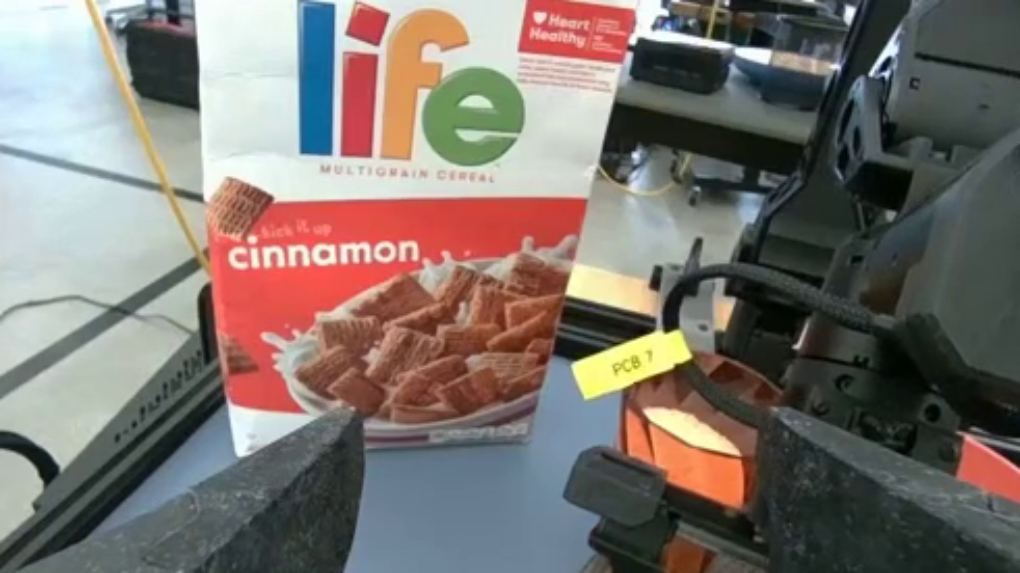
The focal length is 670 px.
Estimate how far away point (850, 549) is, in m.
0.082
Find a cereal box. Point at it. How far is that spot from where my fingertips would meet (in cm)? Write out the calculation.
Where the fingertips would meet: at (568, 448), depth: about 11.0 cm
Cereal box: at (408, 198), depth: about 34.2 cm
Ahead = object depth - fingertip depth = 34.2 - 11.0 = 23.2 cm
Right of the fingertips: about -6.0 cm
Down from the fingertips: about -8.6 cm
Distance = sqrt(ahead^2 + right^2 + down^2) = sqrt(23.2^2 + (-6.0)^2 + (-8.6)^2) = 25.5 cm
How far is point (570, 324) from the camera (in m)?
0.588
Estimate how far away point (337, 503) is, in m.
0.093
